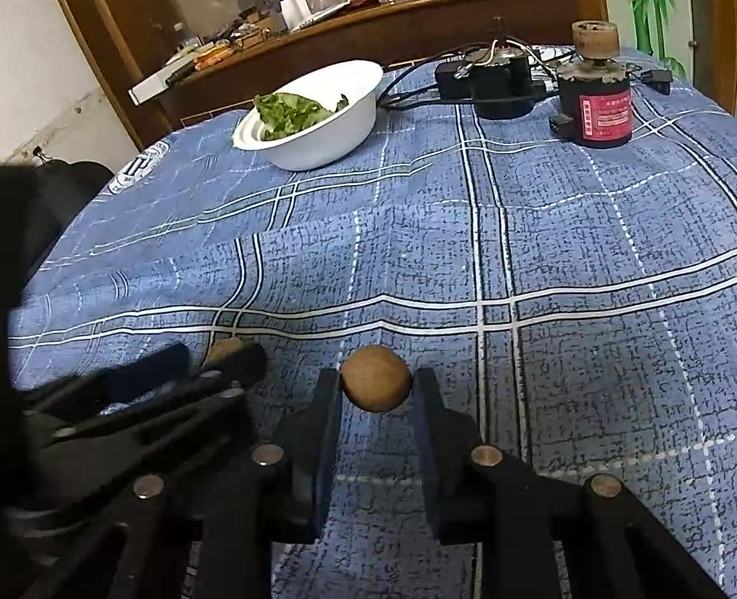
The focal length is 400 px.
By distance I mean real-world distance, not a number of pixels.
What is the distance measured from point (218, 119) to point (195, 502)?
1.988 ft

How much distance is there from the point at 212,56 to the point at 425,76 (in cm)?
60.6

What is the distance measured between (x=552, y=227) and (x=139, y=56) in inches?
47.94

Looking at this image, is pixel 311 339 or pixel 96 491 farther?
pixel 311 339

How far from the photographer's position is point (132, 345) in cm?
23.4

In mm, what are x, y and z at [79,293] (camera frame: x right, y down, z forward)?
(-289, -3, 319)

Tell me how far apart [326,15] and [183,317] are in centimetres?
61.3

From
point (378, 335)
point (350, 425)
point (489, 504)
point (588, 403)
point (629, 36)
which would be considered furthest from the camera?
point (629, 36)

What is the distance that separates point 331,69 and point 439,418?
35.6cm

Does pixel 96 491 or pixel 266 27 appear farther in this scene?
pixel 266 27

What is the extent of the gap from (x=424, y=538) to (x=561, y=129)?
0.834 feet

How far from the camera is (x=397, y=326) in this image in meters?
0.176

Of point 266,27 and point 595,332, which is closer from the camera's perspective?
point 595,332

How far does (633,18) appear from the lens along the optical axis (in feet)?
1.460

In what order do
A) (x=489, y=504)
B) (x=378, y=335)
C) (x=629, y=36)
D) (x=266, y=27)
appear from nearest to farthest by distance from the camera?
(x=489, y=504) → (x=378, y=335) → (x=629, y=36) → (x=266, y=27)

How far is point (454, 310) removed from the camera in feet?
0.564

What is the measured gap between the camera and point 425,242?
0.206m

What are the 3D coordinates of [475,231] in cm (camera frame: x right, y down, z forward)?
(5.6, -3.6, 20.1)

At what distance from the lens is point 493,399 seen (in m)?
0.139

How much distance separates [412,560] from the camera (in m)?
0.108

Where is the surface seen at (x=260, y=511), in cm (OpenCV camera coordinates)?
(-2.0, 3.9, 6.4)

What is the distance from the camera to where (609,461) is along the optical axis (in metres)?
0.105

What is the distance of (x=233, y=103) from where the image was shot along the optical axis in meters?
0.773
